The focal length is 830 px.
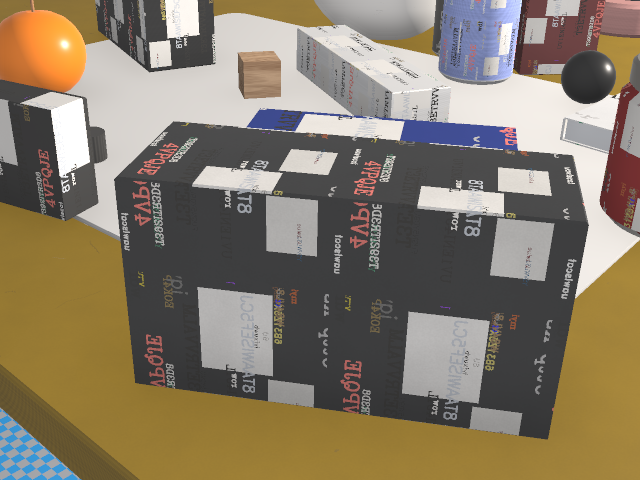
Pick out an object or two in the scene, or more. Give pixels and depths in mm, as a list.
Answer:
- cube (259,74): 670 mm

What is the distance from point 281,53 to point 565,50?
0.265 meters

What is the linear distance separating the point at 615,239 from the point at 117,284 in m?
0.274

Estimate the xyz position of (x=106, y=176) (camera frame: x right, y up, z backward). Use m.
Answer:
(-0.137, 0.041, -0.532)

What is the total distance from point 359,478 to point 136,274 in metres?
0.115

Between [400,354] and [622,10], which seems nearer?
[400,354]

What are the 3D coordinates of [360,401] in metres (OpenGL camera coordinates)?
(0.016, -0.064, -0.330)

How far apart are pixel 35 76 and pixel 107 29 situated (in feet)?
0.705

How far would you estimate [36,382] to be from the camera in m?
0.348

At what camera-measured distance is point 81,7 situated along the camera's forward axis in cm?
97.3

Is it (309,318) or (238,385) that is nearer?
(309,318)

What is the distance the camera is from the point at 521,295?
0.295 meters

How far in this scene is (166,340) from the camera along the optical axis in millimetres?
334

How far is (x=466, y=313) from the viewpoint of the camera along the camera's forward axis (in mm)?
303

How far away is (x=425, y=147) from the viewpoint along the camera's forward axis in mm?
337

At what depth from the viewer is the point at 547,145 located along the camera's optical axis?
0.597 metres

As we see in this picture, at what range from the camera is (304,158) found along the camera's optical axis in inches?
12.74
